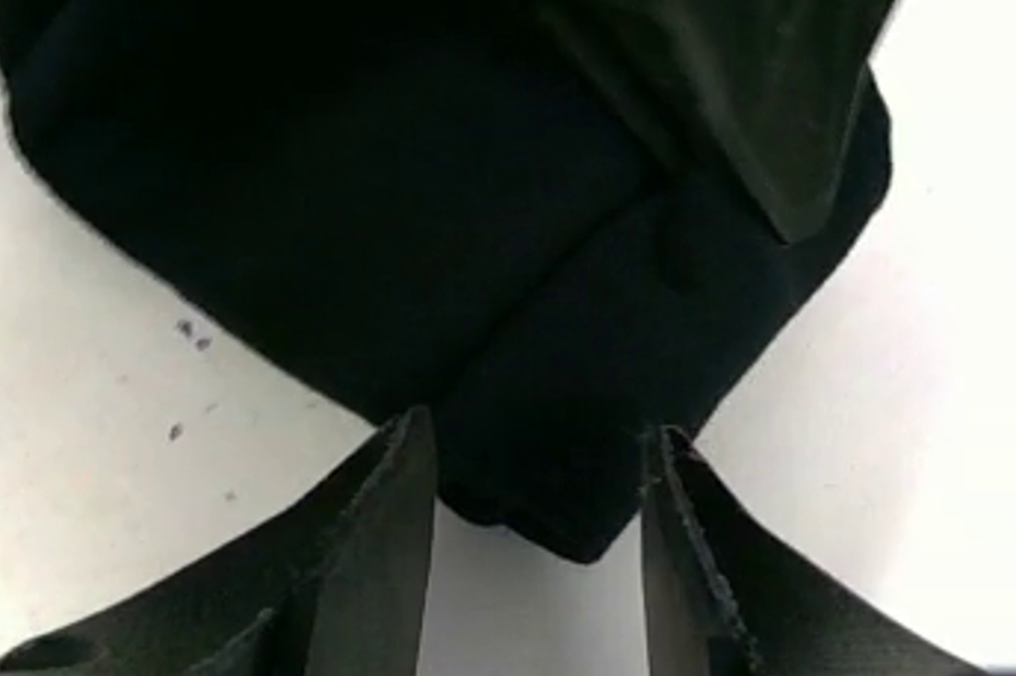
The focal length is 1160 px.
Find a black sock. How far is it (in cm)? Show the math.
Location: (385, 187)
Edge pixels: (5, 86), (772, 336)
Size in pixels = √((772 − 5)² + (336 − 86)²) = 807 px
Actual size ≈ 12.8 cm
Depth = focal length × actual size / size in pixels = 1160 × 12.8 / 807 = 18.4 cm
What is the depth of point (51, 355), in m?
0.180
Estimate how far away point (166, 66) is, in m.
0.183
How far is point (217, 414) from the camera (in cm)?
18.6
